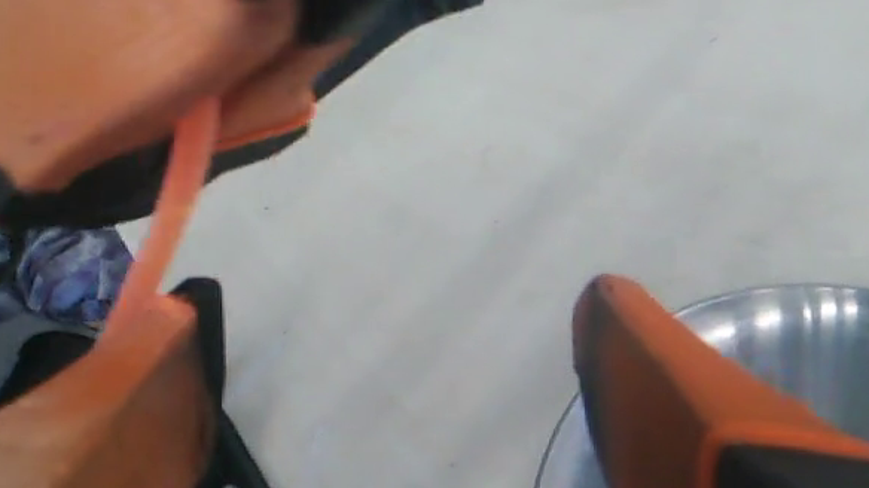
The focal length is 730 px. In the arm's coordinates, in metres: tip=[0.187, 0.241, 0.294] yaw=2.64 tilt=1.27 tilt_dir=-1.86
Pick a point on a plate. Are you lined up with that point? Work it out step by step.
Plate: pixel (801, 325)
Spot straight below the gripper: below the image
Offset right in the image ~ 0.056 m
Offset up in the image ~ 0.162 m
Image right, in the arm's axes = (cos(yaw), sin(yaw)) = (cos(2.64), sin(2.64)) = (-0.877, 0.481)
Image up, in the arm's axes = (-sin(yaw), cos(yaw)) = (-0.481, -0.877)
Move = offset right * image right + offset up * image up = 0.056 * (-0.877, 0.481) + 0.162 * (-0.481, -0.877) = (-0.127, -0.115) m
Target = tip + move = (0.187, 0.241) + (-0.127, -0.115) = (0.060, 0.126) m
Length of the move = sqrt((-0.127)**2 + (-0.115)**2) = 0.171 m
Lined up (within 0.02 m)? 0.171 >= 0.02, so no
